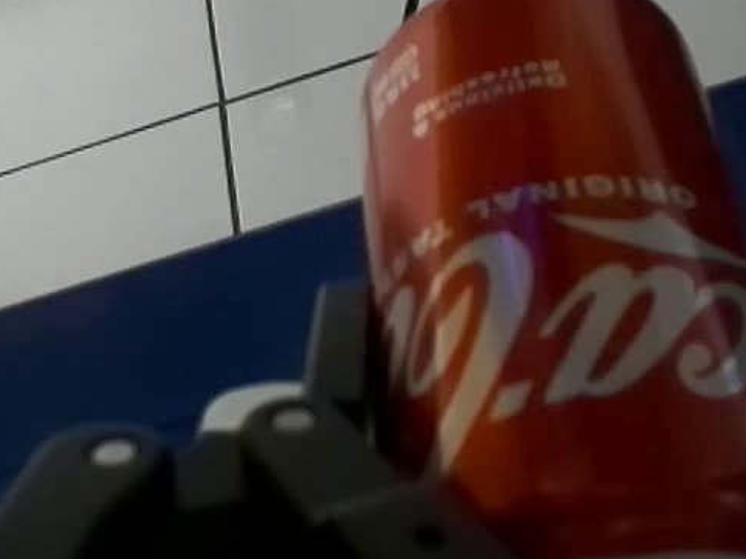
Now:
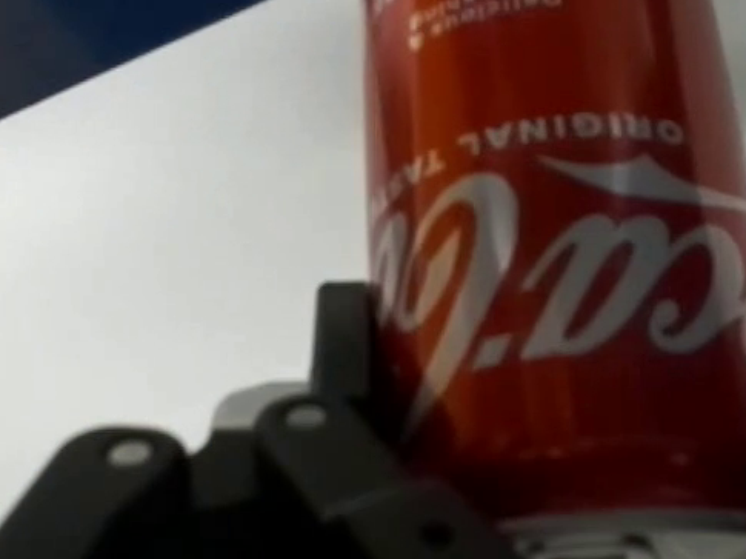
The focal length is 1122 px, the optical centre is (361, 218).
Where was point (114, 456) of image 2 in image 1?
on the gripper
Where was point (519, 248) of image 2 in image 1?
moved
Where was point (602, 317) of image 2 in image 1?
moved
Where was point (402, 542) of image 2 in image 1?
on the gripper
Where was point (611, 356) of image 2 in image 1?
moved
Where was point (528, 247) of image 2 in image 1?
moved
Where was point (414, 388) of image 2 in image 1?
on the gripper
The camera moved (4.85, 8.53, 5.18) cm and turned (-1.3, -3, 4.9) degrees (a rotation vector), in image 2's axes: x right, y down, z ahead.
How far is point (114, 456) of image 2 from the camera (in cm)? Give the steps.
Match in image 1: it moves with the camera, so can't triangulate
Depth by eye ≈ 11.7 cm
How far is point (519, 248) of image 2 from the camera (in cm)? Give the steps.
Match in image 1: it moved, so can't triangulate
Depth by eye ≈ 14.0 cm
